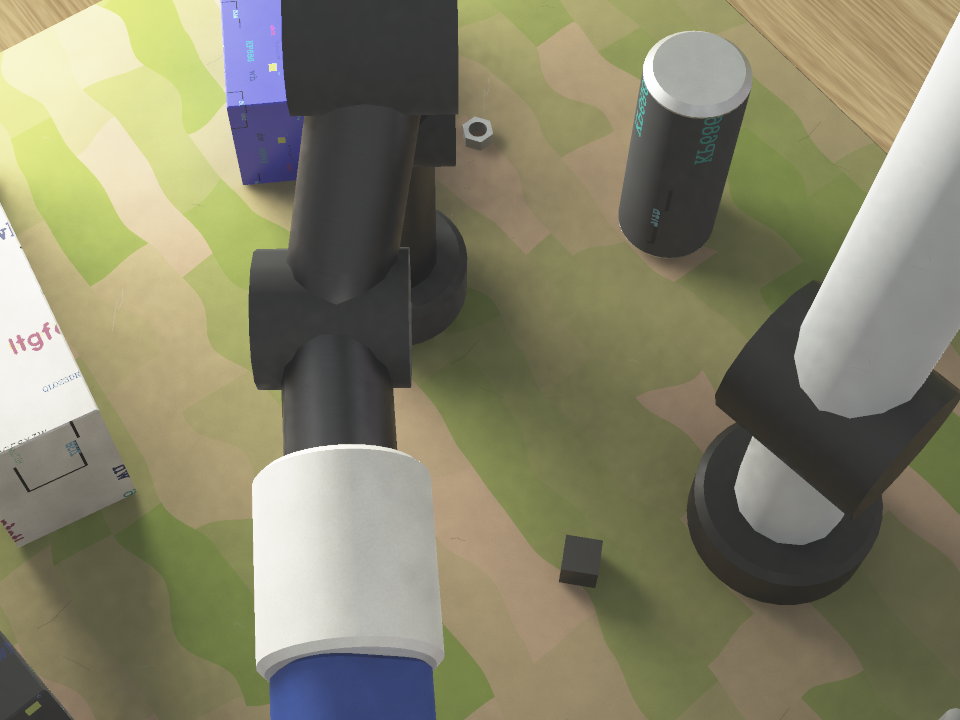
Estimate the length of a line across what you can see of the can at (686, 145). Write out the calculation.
Actual size ~ 5.1 cm
Opposite edges: (632, 132), (731, 157)
Size in pixels = sqrt((731 - 632)**2 + (157 - 132)**2) = 102 px
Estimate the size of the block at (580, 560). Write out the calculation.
Actual size ~ 2.3 cm
Opposite edges: (577, 584), (584, 537)
Size in pixels = sqrt((584 - 577)**2 + (584 - 537)**2) = 48 px
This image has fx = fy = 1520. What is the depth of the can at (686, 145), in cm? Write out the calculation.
Depth = focal length * actual size / size in pixels = 1520 * 5.1 / 102 = 76.0 cm
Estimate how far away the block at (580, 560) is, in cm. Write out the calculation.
Depth = focal length * actual size / size in pixels = 1520 * 2.3 / 48 = 72.8 cm
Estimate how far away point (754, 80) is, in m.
0.898
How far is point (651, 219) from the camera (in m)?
0.806
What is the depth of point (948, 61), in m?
0.481
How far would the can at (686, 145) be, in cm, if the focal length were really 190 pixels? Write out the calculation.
Depth = focal length * actual size / size in pixels = 190 * 5.1 / 102 = 9.5 cm
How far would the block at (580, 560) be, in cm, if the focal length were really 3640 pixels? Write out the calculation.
Depth = focal length * actual size / size in pixels = 3640 * 2.3 / 48 = 174.4 cm
